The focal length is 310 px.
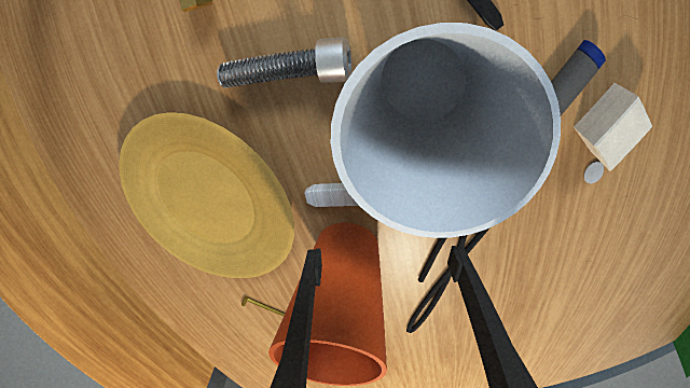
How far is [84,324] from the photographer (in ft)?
1.209

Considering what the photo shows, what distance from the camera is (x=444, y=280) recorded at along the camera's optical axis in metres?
0.252

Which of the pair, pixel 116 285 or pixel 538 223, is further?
pixel 116 285

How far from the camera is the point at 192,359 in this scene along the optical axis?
2.010 feet

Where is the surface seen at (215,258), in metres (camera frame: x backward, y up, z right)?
(-0.267, -0.061, -0.123)

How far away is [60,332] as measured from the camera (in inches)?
12.44

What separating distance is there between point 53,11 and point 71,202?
0.775 ft

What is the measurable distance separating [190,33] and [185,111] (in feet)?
0.186

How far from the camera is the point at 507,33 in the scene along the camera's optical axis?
0.139 meters

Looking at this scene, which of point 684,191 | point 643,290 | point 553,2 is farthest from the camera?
point 643,290

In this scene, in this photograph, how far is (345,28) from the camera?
0.152 metres

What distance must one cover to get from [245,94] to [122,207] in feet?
0.677

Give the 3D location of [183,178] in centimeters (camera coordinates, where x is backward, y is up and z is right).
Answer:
(-22.4, 1.3, -13.0)

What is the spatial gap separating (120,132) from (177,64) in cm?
9.4

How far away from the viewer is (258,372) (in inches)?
18.66

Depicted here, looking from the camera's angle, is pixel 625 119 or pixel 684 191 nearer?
pixel 625 119

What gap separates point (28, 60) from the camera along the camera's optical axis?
17.0cm
